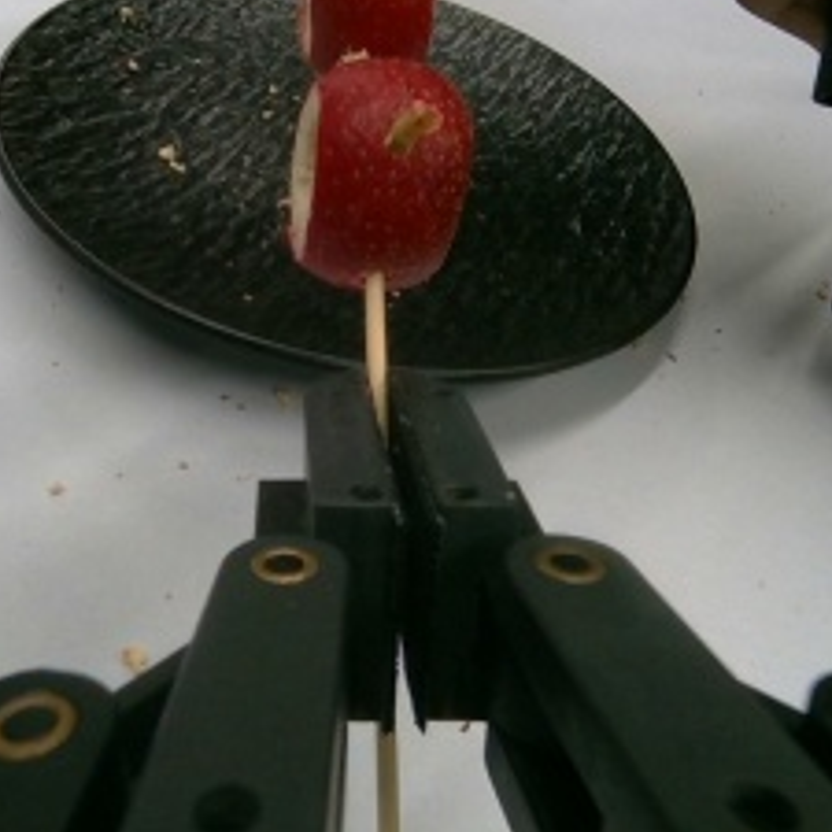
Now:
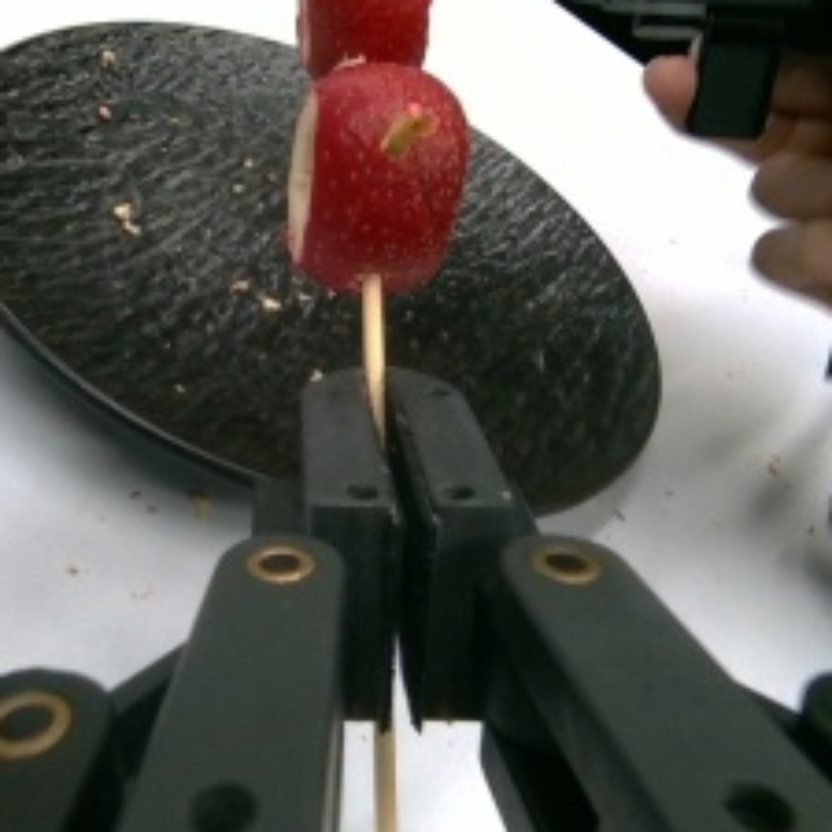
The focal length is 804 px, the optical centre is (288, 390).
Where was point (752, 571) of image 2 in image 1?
[807, 390]
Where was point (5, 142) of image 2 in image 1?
[52, 108]
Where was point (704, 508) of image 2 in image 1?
[754, 340]
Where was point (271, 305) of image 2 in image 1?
hidden
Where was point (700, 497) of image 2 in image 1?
[750, 330]
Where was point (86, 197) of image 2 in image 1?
[132, 145]
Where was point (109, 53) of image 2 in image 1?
[126, 9]
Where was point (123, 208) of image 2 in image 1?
[167, 150]
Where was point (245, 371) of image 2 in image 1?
[303, 276]
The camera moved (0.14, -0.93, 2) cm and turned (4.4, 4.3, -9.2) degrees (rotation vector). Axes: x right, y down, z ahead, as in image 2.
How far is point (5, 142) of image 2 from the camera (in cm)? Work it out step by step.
Match in image 1: (52, 108)
Lens distortion: small
Corrected for the turn = (52, 108) rotated by (-4.4, -4.3, 9.2) degrees = (36, 131)
Shift in x = 36 - 5 = 31 px
Pixels from centre = 36 - 288 = -252 px
Depth = (focal length * move right - pixels from centre * move ahead) / shift = (804 * 0.14 - (-252) * 2) / 31 = (112.56 - (-504)) / 31 = 616.56 / 31 = 19.9 cm
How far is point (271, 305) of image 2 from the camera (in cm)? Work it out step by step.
Match in image 1: hidden, so can't triangulate
Depth ~ 21.0 cm
